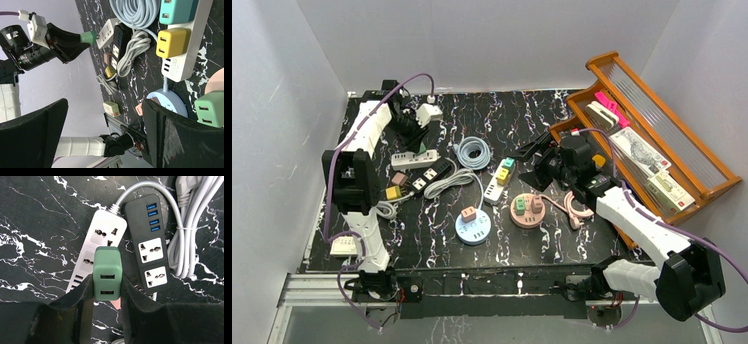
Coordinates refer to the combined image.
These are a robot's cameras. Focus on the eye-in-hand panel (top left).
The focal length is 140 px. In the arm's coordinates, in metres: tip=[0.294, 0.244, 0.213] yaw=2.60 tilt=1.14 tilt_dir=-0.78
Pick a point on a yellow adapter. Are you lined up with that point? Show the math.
Yellow adapter: pixel (172, 42)
Where the gripper would land if it went straight down: (215, 64)
Error right in the image ≈ -0.036 m
Error up in the image ≈ 0.034 m
Image right, in the arm's axes = (cos(yaw), sin(yaw)) = (cos(2.60), sin(2.60)) = (-0.857, 0.516)
Image up, in the arm's axes = (-sin(yaw), cos(yaw)) = (-0.516, -0.857)
Move = error right × image right + error up × image up = -0.036 × (-0.857, 0.516) + 0.034 × (-0.516, -0.857) = (0.013, -0.048) m
Target = tip + move = (0.294, 0.244) + (0.013, -0.048) = (0.307, 0.196) m
Distance to move = √(0.013² + (-0.048)²) = 0.050 m
Lined up (within 0.02 m)? 0.050 ≥ 0.02, so no
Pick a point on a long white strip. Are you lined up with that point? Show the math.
Long white strip: pixel (187, 59)
Where the gripper would land if it went straight down: (215, 64)
Error right in the image ≈ -0.032 m
Error up in the image ≈ -0.003 m
Image right, in the arm's axes = (cos(yaw), sin(yaw)) = (cos(2.60), sin(2.60)) = (-0.857, 0.516)
Image up, in the arm's axes = (-sin(yaw), cos(yaw)) = (-0.516, -0.857)
Move = error right × image right + error up × image up = -0.032 × (-0.857, 0.516) + (-0.003) × (-0.516, -0.857) = (0.029, -0.014) m
Target = tip + move = (0.294, 0.244) + (0.029, -0.014) = (0.323, 0.230) m
Distance to move = √(0.029² + (-0.014)²) = 0.032 m
Lined up (within 0.02 m)? 0.032 ≥ 0.02, so no
